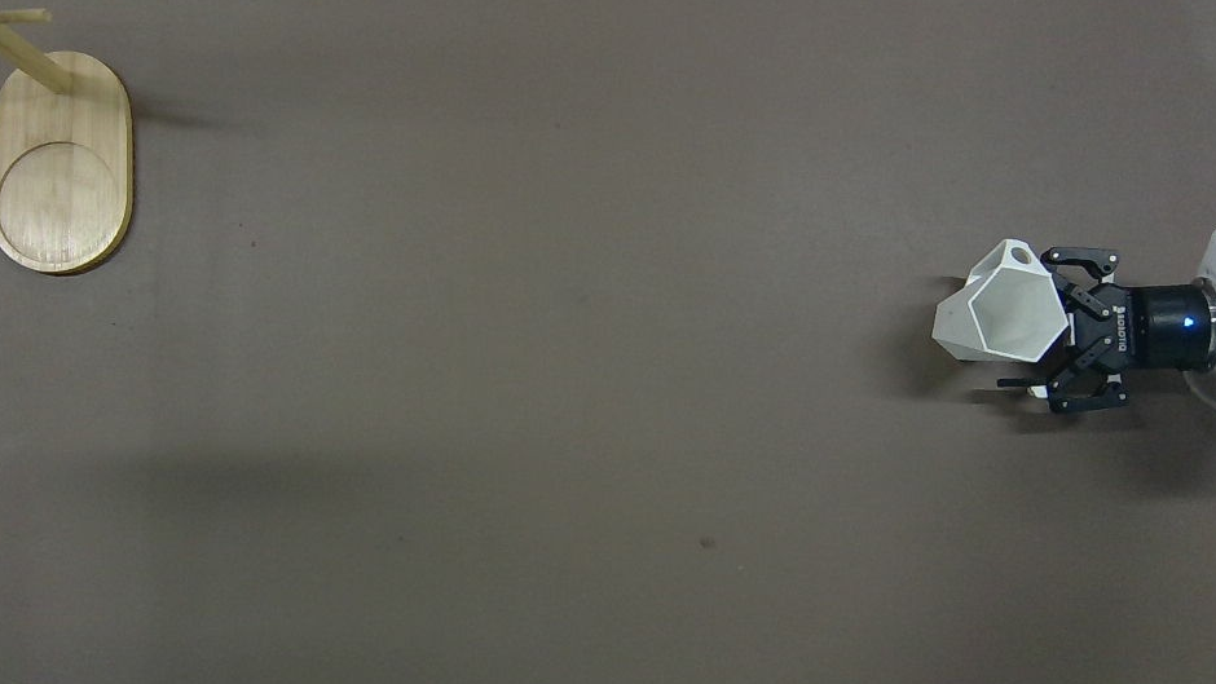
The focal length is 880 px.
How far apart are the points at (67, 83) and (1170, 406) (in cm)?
110.9
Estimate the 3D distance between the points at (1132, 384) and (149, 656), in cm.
96.4
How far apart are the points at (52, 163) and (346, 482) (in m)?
0.422
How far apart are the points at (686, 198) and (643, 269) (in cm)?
8.4
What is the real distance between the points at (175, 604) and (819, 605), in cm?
60.8
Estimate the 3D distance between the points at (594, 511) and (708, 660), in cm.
17.3
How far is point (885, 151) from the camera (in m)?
0.874
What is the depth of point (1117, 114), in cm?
87.8
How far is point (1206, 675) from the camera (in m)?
0.827
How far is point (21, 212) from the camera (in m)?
0.851
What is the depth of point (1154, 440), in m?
0.846
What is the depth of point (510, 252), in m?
0.855
